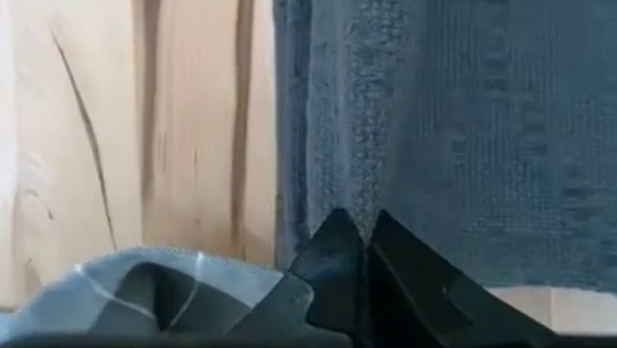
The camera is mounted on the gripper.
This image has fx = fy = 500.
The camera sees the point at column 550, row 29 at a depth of 141mm.
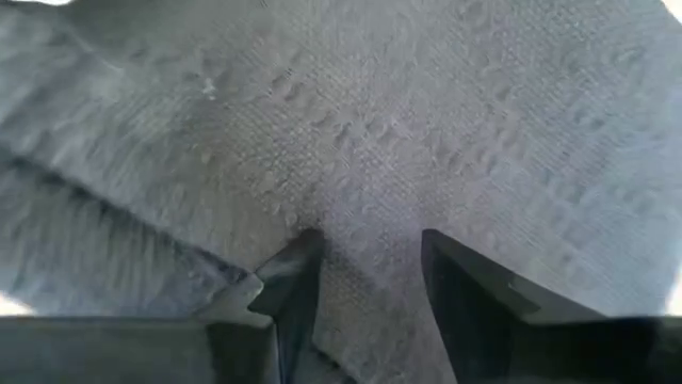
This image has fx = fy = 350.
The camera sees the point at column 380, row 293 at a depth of 114mm.
